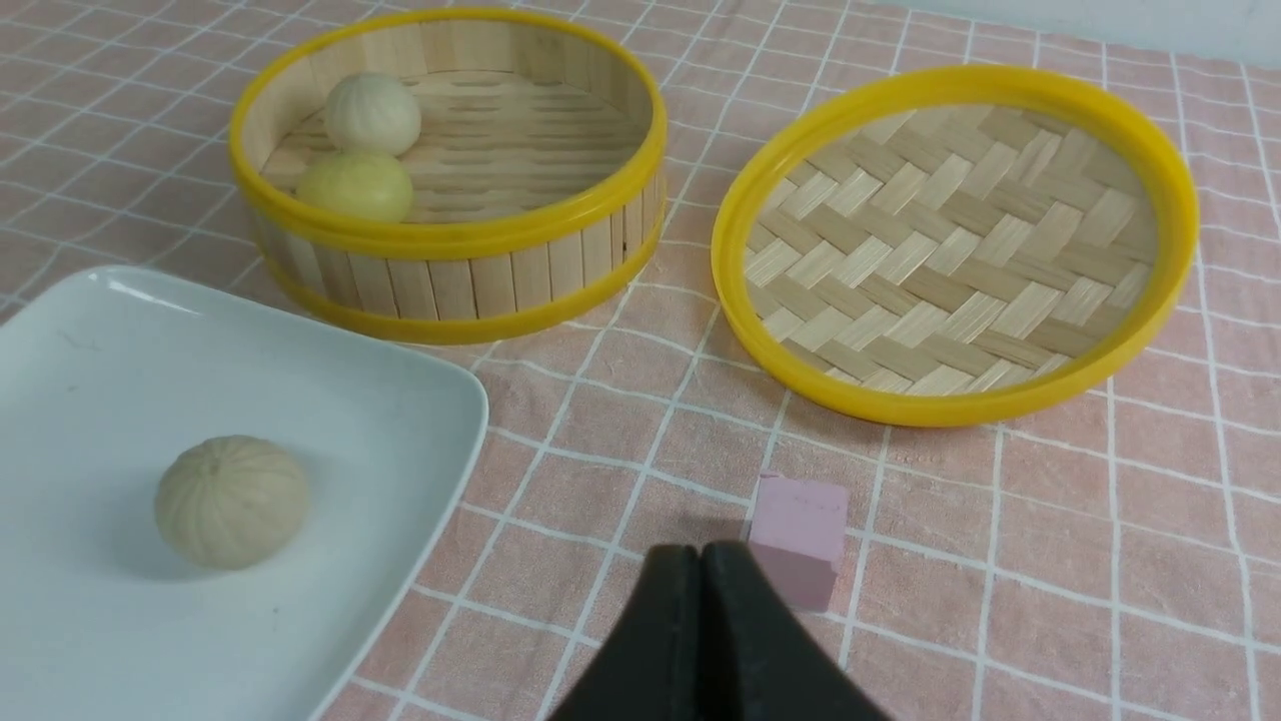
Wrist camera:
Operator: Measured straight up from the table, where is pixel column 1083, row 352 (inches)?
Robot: around 1.6 inches
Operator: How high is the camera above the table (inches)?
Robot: around 12.3 inches
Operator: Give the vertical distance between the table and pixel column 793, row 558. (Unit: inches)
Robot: around 1.2 inches
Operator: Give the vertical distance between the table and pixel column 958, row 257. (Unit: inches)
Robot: around 1.0 inches
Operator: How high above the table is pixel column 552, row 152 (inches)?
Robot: around 1.1 inches
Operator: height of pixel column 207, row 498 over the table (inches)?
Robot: around 1.5 inches
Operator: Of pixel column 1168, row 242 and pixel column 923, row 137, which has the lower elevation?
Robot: pixel column 923, row 137
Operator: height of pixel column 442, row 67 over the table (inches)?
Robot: around 1.3 inches
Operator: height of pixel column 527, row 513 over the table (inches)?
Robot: around 0.0 inches
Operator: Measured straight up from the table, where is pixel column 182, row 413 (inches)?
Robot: around 0.0 inches
